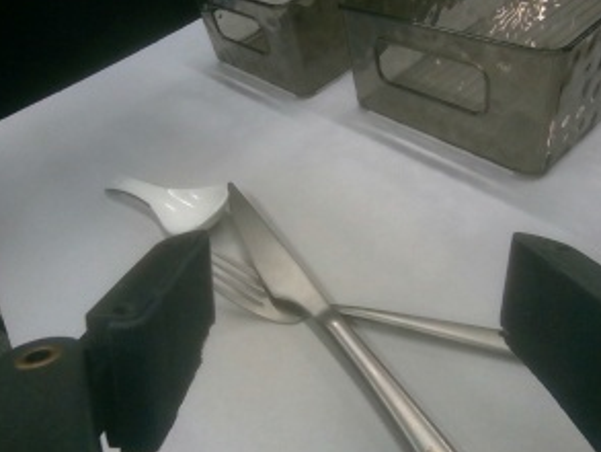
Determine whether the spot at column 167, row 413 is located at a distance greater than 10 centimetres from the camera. No
